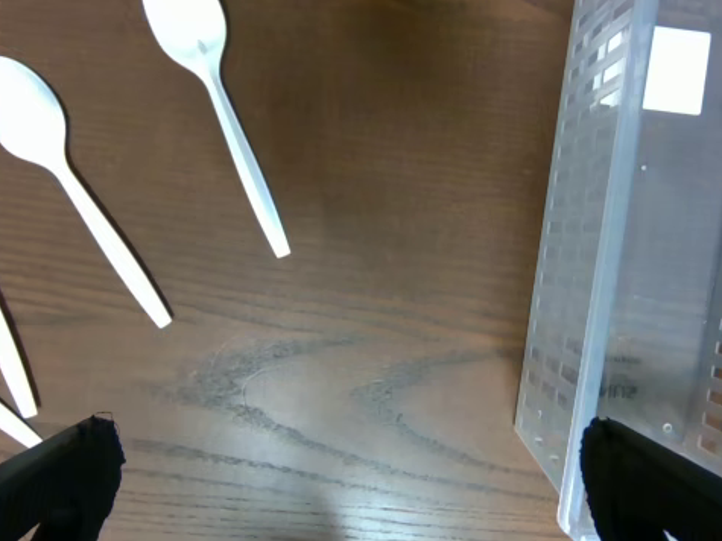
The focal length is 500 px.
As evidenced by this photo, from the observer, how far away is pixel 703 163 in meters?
0.279

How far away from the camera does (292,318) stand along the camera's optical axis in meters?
0.273

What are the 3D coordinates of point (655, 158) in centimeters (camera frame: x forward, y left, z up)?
(27.7, -16.3, 6.2)

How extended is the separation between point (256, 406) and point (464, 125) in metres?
0.194

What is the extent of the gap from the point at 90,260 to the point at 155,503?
0.466 ft

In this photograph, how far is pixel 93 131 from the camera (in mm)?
259

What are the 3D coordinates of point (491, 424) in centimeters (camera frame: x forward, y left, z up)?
(28.5, -7.4, -8.8)

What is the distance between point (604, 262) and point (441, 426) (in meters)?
0.137

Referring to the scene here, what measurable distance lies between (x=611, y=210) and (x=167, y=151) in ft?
0.710

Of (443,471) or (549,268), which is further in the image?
(443,471)

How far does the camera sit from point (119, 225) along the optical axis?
0.263 m

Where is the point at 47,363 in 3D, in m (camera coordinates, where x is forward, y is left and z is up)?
(0.265, 0.173, -0.052)

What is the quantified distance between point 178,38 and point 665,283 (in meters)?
0.300

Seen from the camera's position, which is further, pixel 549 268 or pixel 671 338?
pixel 671 338

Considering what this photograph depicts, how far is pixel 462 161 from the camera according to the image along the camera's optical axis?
0.273 m

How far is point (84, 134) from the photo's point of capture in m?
0.259

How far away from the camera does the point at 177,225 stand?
0.870ft

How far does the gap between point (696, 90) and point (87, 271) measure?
0.350m

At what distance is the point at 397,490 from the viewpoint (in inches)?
11.16

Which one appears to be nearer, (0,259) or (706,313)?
(0,259)

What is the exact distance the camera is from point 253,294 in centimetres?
27.1
